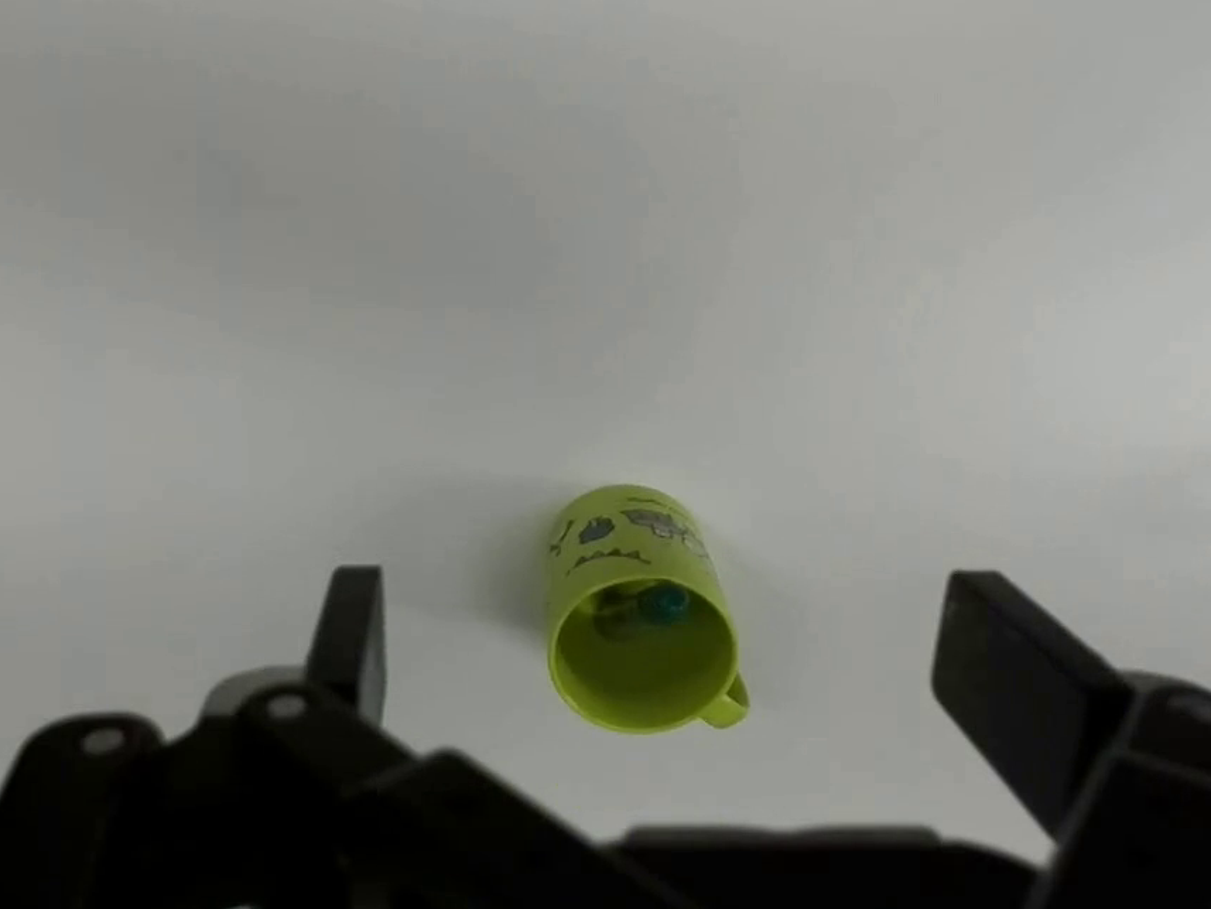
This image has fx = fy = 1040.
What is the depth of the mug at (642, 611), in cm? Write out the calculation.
Actual size ~ 12.0 cm
Endpoints: (633, 485), (651, 732)
Size in the image = sqrt((651 - 633)**2 + (732 - 485)**2) = 248 px
Distance = focal length * actual size / size in the image = 1040 * 12.0 / 248 = 50.3 cm
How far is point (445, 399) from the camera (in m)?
0.513
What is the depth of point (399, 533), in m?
0.547
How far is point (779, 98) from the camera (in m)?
0.446
